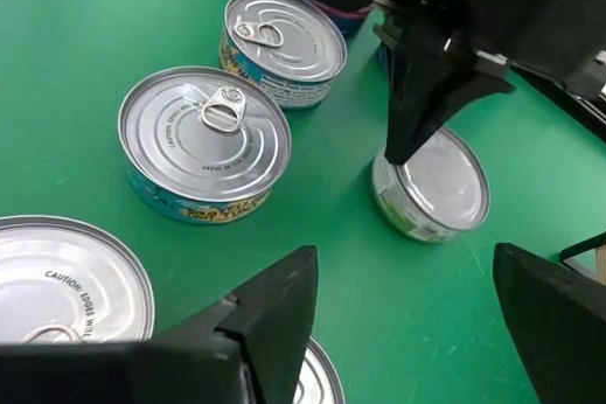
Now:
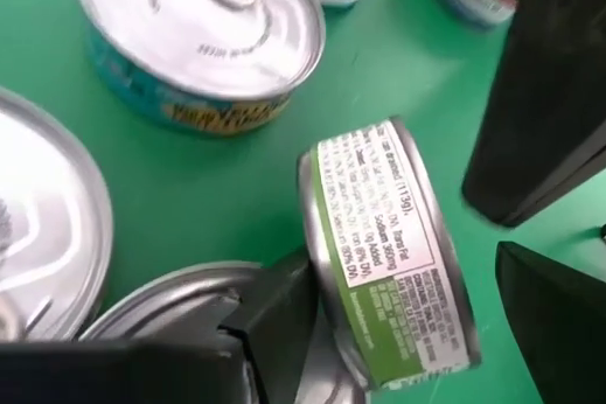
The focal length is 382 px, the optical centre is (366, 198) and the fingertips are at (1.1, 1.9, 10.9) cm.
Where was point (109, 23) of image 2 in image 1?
[142, 162]
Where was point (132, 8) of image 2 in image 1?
[156, 149]
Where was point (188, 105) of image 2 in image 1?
[197, 209]
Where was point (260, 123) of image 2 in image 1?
[251, 210]
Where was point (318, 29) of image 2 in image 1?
[286, 135]
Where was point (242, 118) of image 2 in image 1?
[236, 210]
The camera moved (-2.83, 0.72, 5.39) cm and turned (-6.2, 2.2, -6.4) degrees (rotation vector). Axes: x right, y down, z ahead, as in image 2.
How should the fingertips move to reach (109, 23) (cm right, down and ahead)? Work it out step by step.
Same point in image 1: (142, 162)
Lens distortion: small
Without the rotation = (142, 162) rotated by (6.2, -2.2, 6.4) degrees = (125, 91)
Shift in y = 91 - 23 = 68 px
Pixels from centre = 91 - 198 = -107 px
Depth = (focal length · move down - pixels from centre · move ahead) / shift = (382 · 0.72 - (-107) · 5.39) / 68 = (275.04 - (-576.73)) / 68 = 851.77 / 68 = 12.5 cm
Right of the camera = (x - centre x) · depth / focal length = (109 - 366) · 12.5 / 382 = -8.4 cm
Down from the camera = (y - centre y) · depth / focal length = (23 - 198) · 12.5 / 382 = -5.7 cm
Offset = (right, down, depth) - fingertips = (-8.4, -5.7, 12.5) - (1.1, 1.9, 10.9) = (-9.5, -7.6, 1.6) cm
Would the fingertips close on that exact spot? no
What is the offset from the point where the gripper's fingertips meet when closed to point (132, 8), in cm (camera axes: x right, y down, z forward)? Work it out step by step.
Same point in image 1: (156, 149)
Lens distortion: small
Without the rotation = (156, 149) rotated by (6.2, -2.2, 6.4) degrees = (141, 79)
Shift in y = 79 - 8 = 71 px
Pixels from centre = 79 - 198 = -119 px
Depth = (focal length · move down - pixels from centre · move ahead) / shift = (382 · 0.72 - (-119) · 5.39) / 71 = (275.04 - (-641.41)) / 71 = 916.45 / 71 = 12.9 cm
Right of the camera = (x - centre x) · depth / focal length = (132 - 366) · 12.9 / 382 = -7.9 cm
Down from the camera = (y - centre y) · depth / focal length = (8 - 198) · 12.9 / 382 = -6.4 cm
Offset = (right, down, depth) - fingertips = (-7.9, -6.4, 12.9) - (1.1, 1.9, 10.9) = (-9.0, -8.3, 2.0) cm
Would the fingertips close on that exact spot? no
